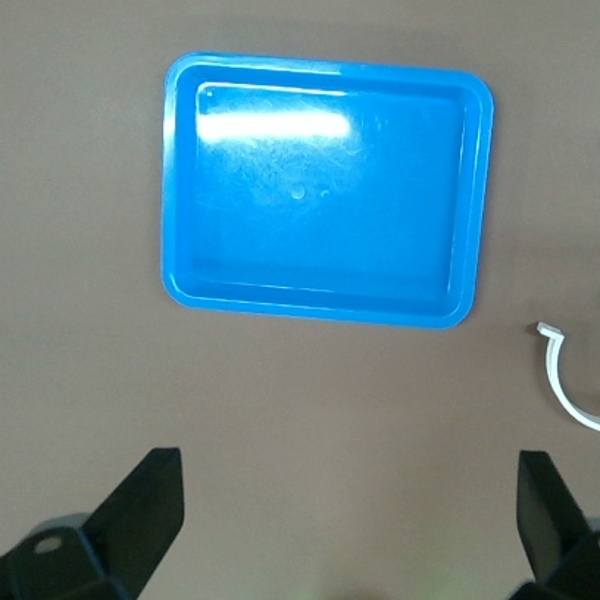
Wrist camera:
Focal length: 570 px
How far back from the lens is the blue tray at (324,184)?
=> Approximately 24.2 in.
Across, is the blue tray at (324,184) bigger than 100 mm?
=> Yes.
